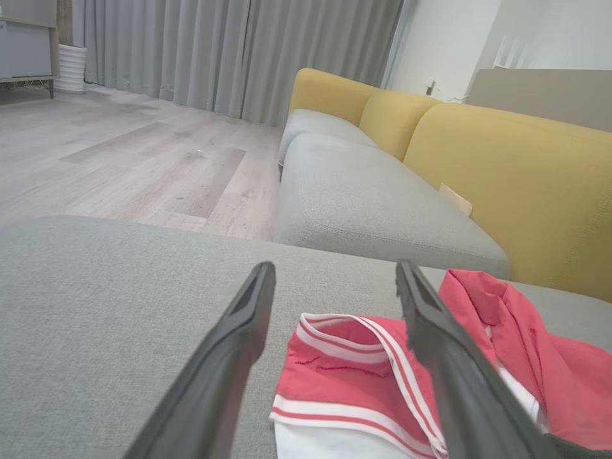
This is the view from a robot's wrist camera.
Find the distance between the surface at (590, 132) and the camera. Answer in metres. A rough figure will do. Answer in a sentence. The estimated depth of the surface at (590, 132) from the camera is 0.70 metres.
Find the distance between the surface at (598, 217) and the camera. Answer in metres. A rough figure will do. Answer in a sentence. The estimated depth of the surface at (598, 217) from the camera is 0.60 metres.
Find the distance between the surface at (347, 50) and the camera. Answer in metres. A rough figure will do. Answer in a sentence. The estimated depth of the surface at (347, 50) from the camera is 3.36 metres.
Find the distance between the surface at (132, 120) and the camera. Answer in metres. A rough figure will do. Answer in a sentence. The estimated depth of the surface at (132, 120) from the camera is 2.41 metres.
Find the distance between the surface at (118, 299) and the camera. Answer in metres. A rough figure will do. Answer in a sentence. The estimated depth of the surface at (118, 299) from the camera is 0.29 metres.
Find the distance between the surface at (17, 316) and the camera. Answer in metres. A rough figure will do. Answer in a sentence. The estimated depth of the surface at (17, 316) from the camera is 0.25 metres.
